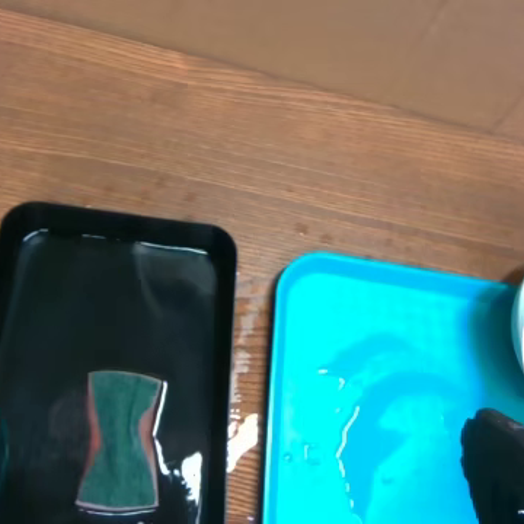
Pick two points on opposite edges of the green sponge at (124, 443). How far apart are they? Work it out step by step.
True span ≈ 4.5 cm
Edges: (90, 440), (154, 446)
Apparent span = √((154 − 90)² + (446 − 440)²) = 64 px
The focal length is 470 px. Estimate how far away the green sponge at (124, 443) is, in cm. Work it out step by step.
Distance = focal length × true span ÷ apparent span = 470 × 4.5 ÷ 64 = 33.0 cm
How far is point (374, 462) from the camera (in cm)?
38.4
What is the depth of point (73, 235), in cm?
40.8
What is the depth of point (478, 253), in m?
0.497
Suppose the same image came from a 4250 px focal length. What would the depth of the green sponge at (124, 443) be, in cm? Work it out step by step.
Distance = focal length × true span ÷ apparent span = 4250 × 4.5 ÷ 64 = 298.8 cm
